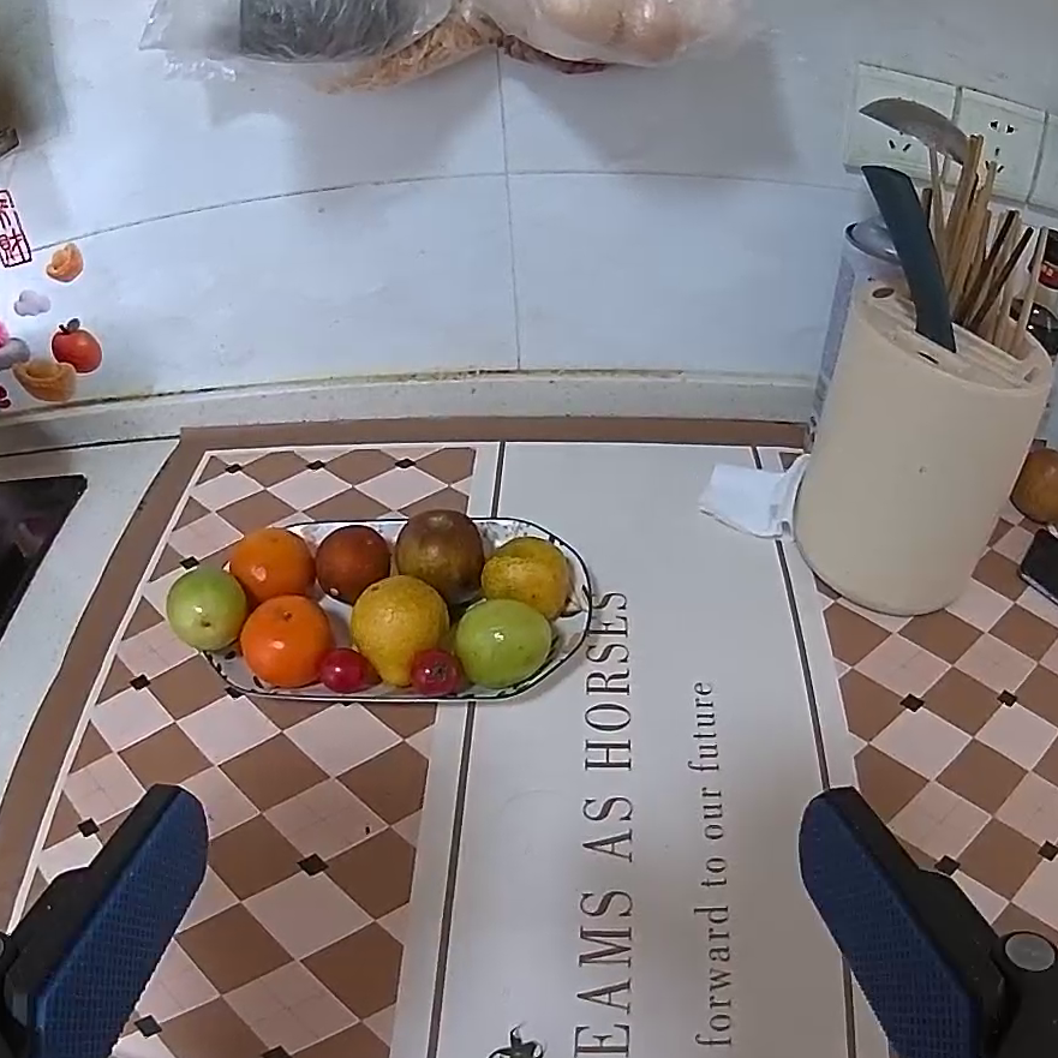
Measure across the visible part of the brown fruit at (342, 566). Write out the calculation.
Real span ≈ 5.3 cm
Edges: (320, 585), (381, 536)
Span in the image = √((381 - 320)² + (585 - 536)²) = 78 px
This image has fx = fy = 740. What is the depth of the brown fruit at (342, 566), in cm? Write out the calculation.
Distance from the camera = focal length × real span / span in the image = 740 × 5.3 / 78 = 50.3 cm
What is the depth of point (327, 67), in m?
0.389
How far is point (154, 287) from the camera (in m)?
0.587
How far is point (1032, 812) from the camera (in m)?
0.380
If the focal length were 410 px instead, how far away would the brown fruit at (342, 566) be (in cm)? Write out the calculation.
Distance from the camera = focal length × real span / span in the image = 410 × 5.3 / 78 = 27.9 cm
